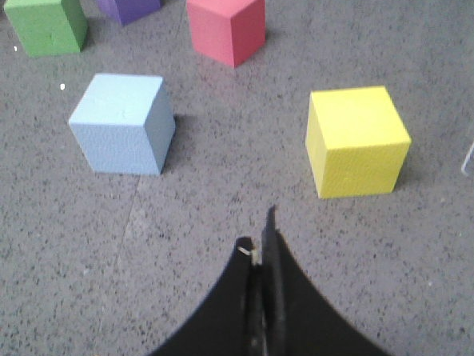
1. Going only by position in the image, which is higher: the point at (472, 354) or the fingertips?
The fingertips
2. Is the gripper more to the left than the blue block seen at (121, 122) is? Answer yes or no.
No
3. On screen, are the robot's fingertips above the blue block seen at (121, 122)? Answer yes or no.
No
